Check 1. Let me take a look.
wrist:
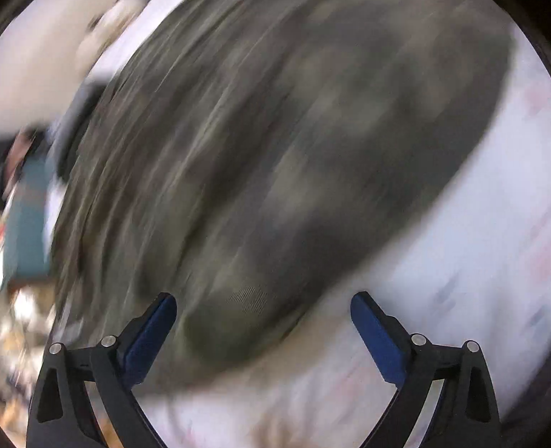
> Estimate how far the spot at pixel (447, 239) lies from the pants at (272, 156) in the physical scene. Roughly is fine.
106 millimeters
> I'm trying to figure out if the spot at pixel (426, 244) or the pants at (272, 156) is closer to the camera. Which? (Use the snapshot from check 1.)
the spot at pixel (426, 244)
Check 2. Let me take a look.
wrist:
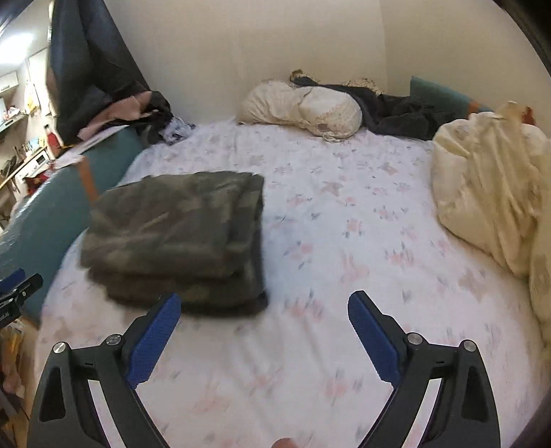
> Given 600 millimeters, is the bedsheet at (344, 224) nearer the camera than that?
yes
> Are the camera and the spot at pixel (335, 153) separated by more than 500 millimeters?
yes
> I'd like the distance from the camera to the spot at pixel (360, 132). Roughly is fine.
737 millimeters
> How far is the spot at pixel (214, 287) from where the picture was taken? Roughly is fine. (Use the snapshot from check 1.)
128 millimeters
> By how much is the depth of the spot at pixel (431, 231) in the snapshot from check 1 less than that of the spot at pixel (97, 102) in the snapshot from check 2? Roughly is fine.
471 millimeters
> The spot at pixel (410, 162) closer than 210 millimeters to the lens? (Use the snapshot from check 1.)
yes
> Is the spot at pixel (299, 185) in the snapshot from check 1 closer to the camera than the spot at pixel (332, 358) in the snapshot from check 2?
yes
